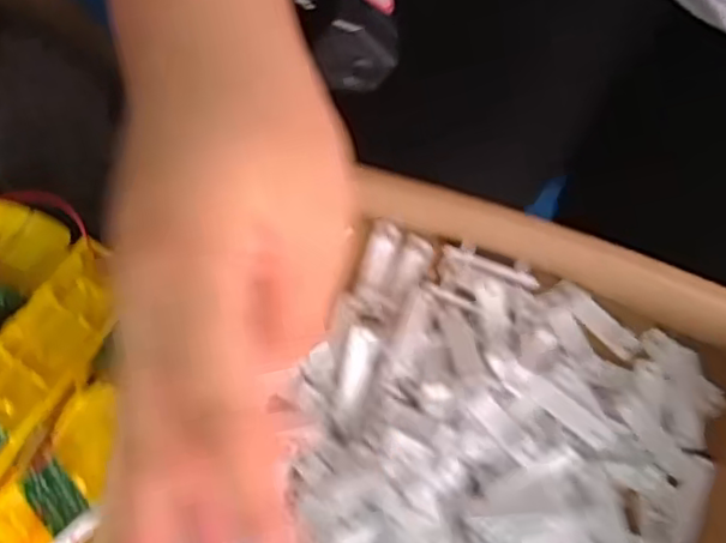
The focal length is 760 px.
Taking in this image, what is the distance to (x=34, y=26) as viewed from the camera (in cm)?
61.7

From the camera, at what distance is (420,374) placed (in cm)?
30.4

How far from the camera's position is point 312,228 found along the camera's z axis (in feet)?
0.60

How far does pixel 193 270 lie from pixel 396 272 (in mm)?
164

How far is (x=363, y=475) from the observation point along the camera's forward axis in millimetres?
294

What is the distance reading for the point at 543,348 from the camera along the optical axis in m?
0.31

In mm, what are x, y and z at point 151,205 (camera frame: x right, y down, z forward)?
(-47, -15, 164)

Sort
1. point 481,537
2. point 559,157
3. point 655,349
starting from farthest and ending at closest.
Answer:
point 559,157 → point 655,349 → point 481,537

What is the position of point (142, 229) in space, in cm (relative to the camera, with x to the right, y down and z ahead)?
(-4.9, -0.9, 16.3)

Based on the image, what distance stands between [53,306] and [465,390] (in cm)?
21.0

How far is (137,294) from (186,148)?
0.113 feet

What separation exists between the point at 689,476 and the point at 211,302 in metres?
0.22

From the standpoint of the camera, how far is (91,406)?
0.34m

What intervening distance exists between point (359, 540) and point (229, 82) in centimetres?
19.4

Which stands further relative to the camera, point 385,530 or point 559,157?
point 559,157

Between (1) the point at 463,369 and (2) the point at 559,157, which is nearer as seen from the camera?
(1) the point at 463,369

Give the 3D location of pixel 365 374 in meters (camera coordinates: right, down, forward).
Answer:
(0.000, 0.041, 0.309)

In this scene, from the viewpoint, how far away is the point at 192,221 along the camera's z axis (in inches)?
6.39

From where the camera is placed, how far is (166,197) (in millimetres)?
164

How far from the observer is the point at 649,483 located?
1.001 ft

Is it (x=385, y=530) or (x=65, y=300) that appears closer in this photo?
(x=385, y=530)

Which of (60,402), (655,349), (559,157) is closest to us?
(655,349)

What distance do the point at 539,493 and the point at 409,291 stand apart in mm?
89
